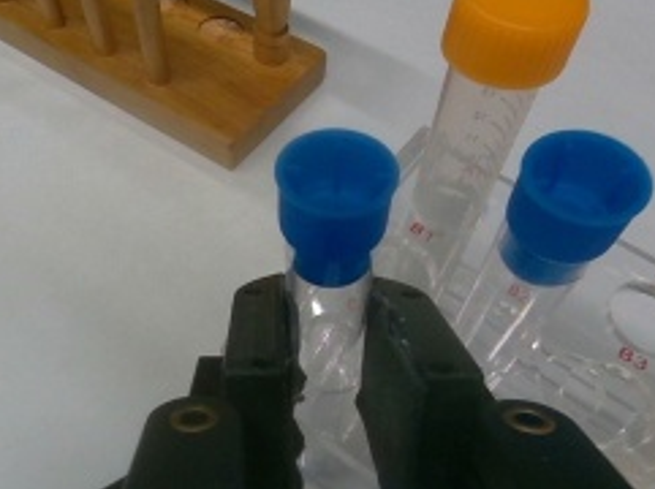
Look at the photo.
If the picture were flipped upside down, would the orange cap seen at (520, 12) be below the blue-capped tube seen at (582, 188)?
yes
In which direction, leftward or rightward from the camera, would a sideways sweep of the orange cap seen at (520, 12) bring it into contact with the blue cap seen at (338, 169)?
leftward
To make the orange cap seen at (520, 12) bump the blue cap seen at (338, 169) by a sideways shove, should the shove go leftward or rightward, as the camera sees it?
leftward
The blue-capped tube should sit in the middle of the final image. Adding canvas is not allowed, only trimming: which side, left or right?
left
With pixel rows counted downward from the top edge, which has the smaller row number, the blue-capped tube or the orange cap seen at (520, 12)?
the orange cap
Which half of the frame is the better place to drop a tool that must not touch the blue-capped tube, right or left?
left
